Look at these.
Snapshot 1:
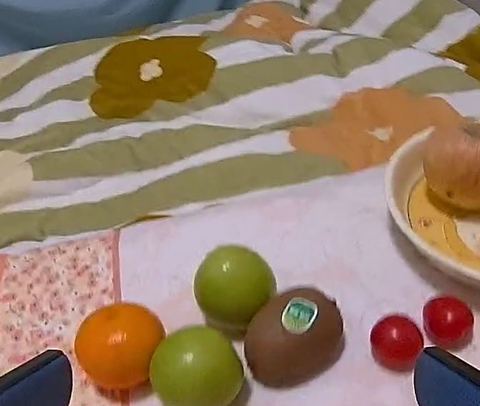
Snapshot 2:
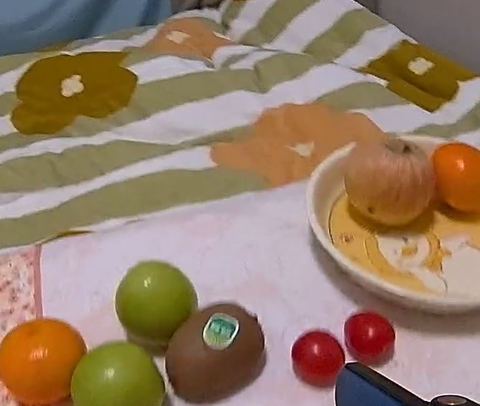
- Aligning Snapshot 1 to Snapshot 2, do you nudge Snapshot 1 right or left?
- Left.
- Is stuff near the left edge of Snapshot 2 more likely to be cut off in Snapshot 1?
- No.
